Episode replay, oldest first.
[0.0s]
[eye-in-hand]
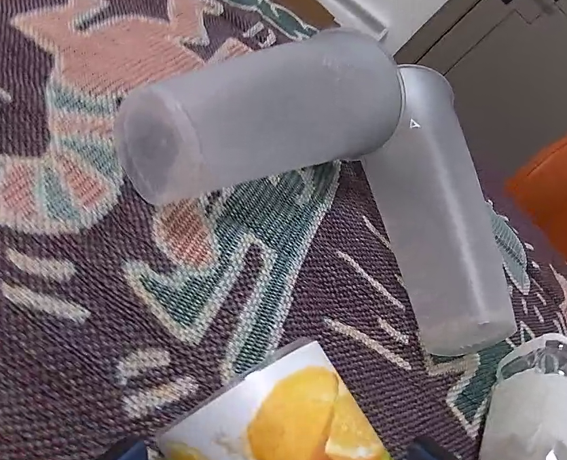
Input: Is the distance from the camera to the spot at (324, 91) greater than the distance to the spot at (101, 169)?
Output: Yes
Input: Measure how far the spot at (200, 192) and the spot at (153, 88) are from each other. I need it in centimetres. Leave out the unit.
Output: 5.1
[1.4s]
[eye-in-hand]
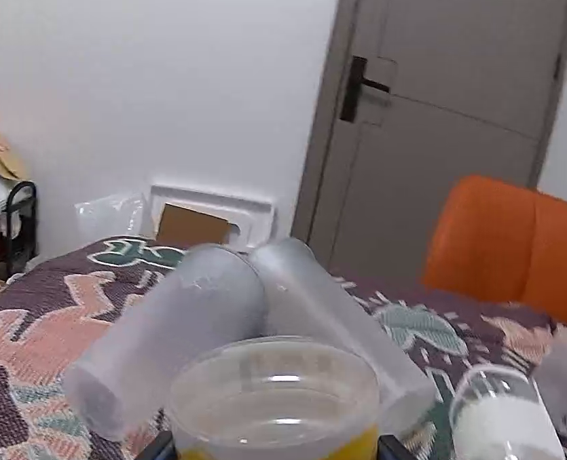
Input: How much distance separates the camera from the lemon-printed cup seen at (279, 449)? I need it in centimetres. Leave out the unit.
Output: 10.2
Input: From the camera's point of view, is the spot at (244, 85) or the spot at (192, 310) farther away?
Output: spot at (244, 85)
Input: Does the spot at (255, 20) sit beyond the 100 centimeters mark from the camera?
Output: Yes
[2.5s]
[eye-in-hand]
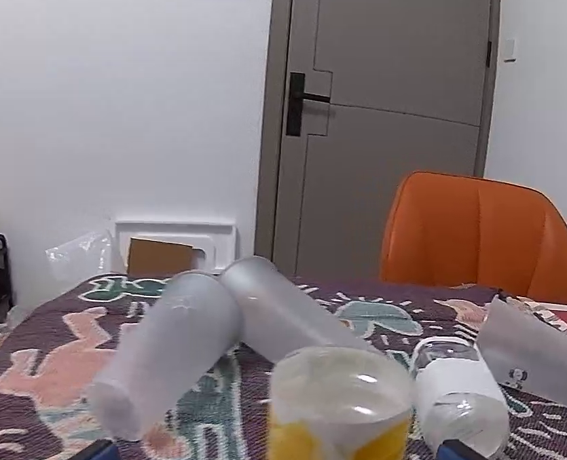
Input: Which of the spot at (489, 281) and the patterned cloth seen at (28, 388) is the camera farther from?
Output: spot at (489, 281)
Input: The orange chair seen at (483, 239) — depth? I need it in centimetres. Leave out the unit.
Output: 96.4
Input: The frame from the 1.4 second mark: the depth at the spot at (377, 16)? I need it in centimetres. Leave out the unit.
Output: 159.6
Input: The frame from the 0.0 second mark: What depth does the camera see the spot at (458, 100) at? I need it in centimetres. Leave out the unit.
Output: 158.8
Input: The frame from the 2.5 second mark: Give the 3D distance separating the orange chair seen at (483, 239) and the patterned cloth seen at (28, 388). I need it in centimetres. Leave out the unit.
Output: 86.5
